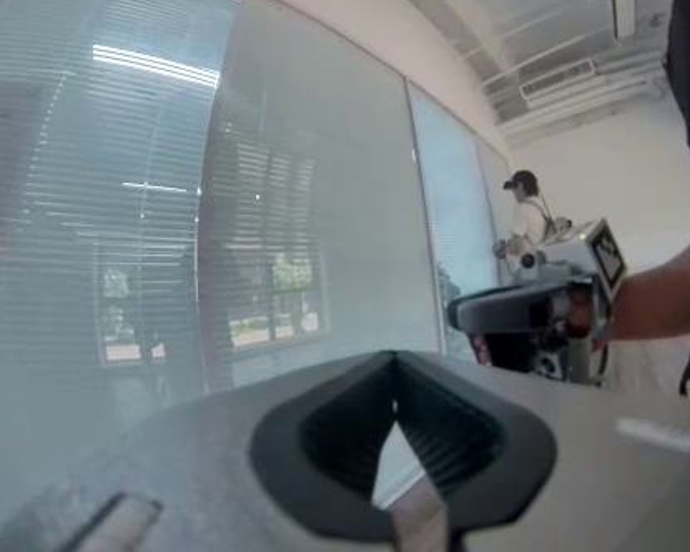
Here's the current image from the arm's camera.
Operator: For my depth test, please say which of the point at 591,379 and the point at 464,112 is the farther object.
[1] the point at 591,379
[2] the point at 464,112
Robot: [2]
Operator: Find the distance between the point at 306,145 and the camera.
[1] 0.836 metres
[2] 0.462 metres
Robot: [1]
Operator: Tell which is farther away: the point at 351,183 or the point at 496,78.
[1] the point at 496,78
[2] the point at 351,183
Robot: [1]
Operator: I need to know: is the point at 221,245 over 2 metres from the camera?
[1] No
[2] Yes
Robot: [1]
